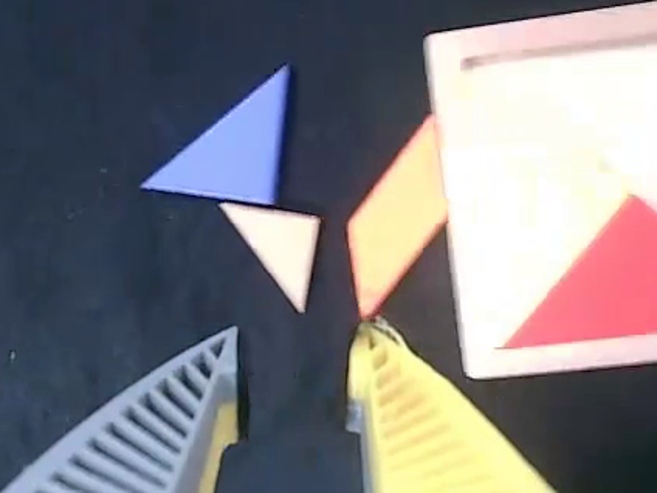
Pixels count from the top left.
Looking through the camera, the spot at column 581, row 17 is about 0.230 metres away.
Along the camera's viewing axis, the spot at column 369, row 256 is 0.248 metres out.
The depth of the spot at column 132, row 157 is 0.246 metres.
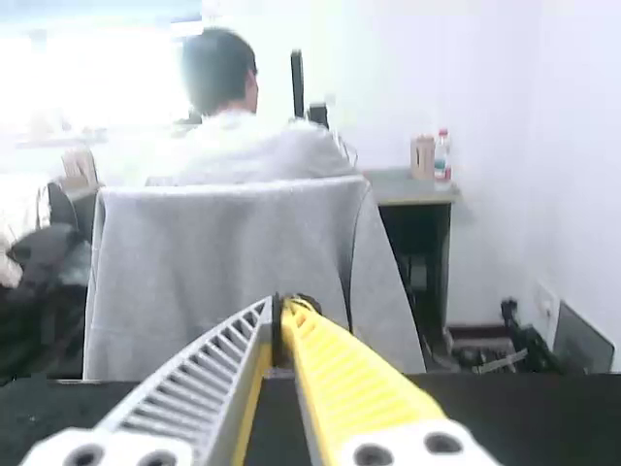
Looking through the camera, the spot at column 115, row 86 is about 2.438 metres away.
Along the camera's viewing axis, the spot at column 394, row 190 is 1.929 metres out.
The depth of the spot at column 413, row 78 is 1.845 metres.
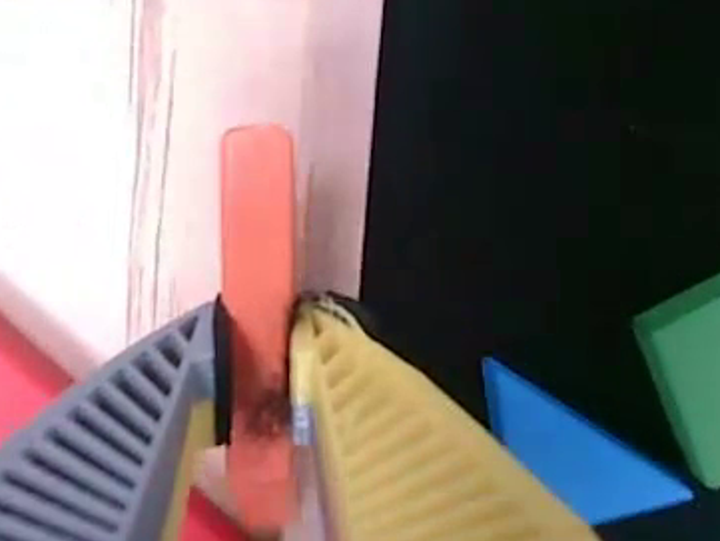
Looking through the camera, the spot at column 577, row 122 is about 0.147 metres away.
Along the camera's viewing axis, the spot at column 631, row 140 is 0.150 metres out.
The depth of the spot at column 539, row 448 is 0.164 metres.
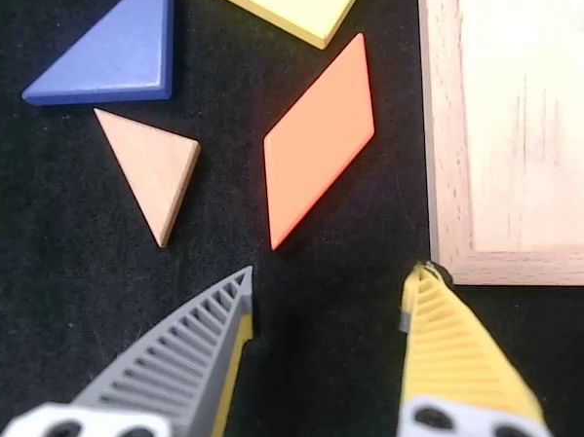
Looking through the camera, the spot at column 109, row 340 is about 0.135 metres away.
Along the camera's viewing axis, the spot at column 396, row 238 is 0.138 metres out.
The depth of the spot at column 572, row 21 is 0.145 metres.
